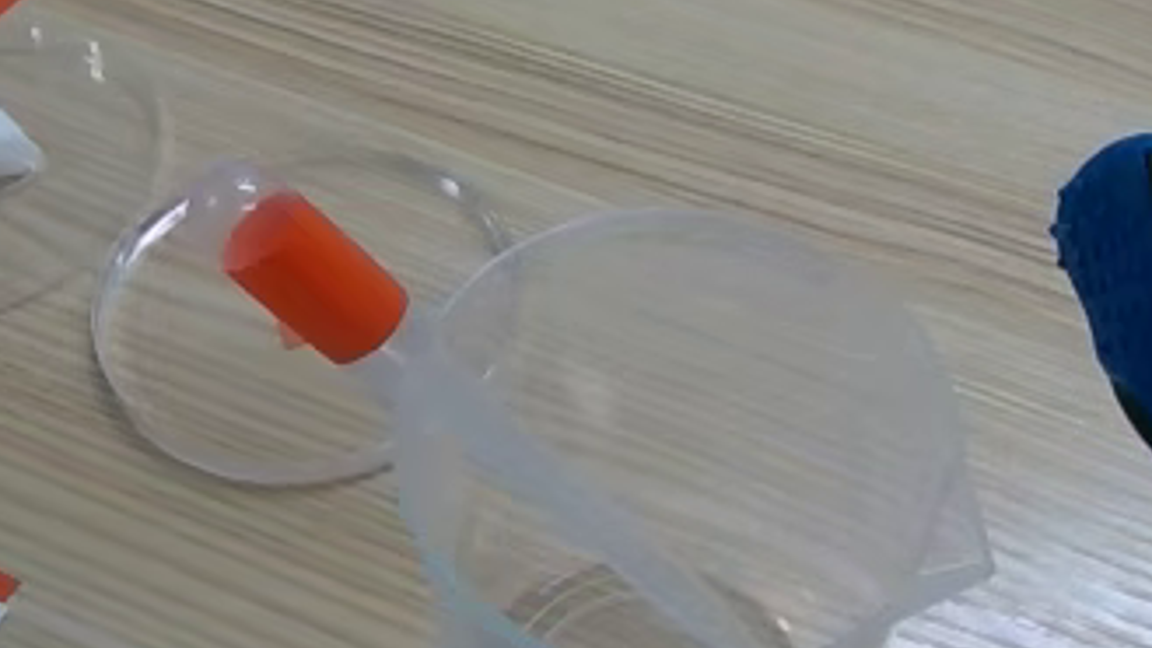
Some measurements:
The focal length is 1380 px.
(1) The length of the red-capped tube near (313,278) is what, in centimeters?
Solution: Around 2.3 cm, longest side.
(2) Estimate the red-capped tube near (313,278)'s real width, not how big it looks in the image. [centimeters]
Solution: Around 1.3 cm, I'd say.
